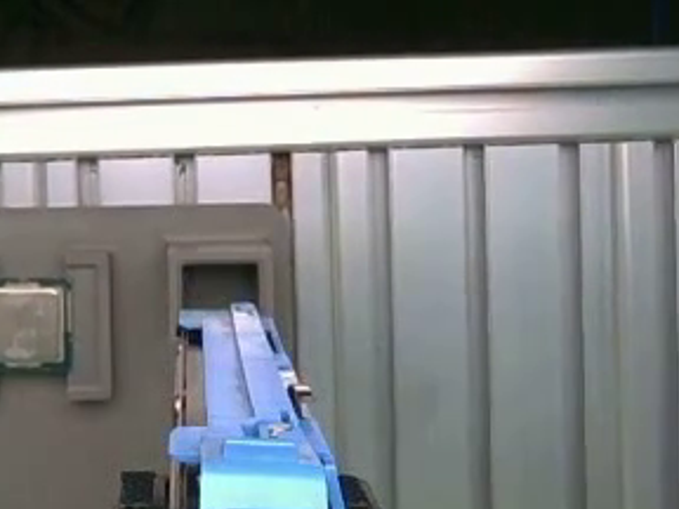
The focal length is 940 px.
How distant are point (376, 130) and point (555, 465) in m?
0.16

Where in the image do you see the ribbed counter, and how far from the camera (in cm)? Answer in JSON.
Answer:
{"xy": [623, 354], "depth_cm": 41.7}

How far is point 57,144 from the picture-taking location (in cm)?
36.9

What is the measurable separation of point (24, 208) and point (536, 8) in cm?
102.0

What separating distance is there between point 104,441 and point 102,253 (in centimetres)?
7.8

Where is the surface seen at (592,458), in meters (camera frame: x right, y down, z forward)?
(0.104, 0.084, 0.421)

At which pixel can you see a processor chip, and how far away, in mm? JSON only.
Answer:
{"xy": [22, 324], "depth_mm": 355}

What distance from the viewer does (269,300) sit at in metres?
0.35

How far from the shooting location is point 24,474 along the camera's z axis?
374mm

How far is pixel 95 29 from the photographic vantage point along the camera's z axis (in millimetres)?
1160

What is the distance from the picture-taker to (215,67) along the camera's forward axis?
0.37m

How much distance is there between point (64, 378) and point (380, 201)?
14.8 cm

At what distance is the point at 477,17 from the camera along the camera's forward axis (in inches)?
48.99

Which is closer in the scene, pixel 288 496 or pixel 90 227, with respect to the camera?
pixel 288 496

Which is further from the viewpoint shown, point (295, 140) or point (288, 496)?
point (295, 140)

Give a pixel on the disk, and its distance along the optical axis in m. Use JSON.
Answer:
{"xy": [246, 394], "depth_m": 0.183}

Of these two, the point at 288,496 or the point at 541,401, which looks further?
the point at 541,401

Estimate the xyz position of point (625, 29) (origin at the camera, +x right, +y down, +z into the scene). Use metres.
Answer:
(0.376, -0.302, 1.281)

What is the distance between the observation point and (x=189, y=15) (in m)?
1.18

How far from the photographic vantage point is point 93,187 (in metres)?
0.37
